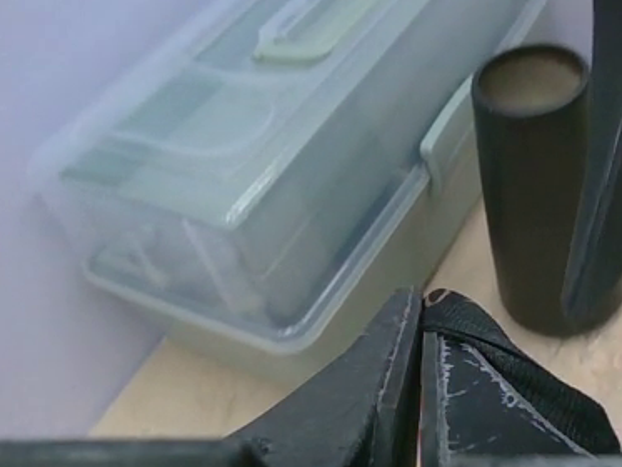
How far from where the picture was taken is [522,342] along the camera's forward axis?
1.753 feet

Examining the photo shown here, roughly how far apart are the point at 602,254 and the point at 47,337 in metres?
0.488

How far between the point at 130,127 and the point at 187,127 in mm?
44

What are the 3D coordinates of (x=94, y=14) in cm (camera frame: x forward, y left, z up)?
(55.4, 15.4, 16.0)

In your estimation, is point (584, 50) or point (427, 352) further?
point (584, 50)

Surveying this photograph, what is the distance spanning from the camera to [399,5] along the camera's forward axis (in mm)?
514

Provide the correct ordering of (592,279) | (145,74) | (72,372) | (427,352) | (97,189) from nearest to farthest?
1. (427,352)
2. (592,279)
3. (97,189)
4. (145,74)
5. (72,372)

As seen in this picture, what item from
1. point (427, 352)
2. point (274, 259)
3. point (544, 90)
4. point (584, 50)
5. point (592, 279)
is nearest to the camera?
point (427, 352)

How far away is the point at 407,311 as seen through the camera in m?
0.127

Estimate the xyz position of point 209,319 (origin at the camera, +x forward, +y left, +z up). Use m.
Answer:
(0.499, 0.063, -0.055)

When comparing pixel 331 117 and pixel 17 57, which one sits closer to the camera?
pixel 331 117

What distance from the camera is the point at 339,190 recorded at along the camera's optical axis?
1.567ft

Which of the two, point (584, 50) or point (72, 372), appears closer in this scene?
point (72, 372)

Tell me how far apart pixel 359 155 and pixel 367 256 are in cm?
6.8

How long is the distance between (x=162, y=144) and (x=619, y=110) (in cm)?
35.8

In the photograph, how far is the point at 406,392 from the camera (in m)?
0.096

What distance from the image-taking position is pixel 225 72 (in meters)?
0.512

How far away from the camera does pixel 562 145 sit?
1.299 feet

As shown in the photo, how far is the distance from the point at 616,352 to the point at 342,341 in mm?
199

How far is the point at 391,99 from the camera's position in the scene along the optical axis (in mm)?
501

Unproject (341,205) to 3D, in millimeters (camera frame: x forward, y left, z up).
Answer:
(482, -21, 18)

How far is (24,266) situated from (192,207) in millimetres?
176

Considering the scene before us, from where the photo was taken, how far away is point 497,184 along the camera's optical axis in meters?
0.437
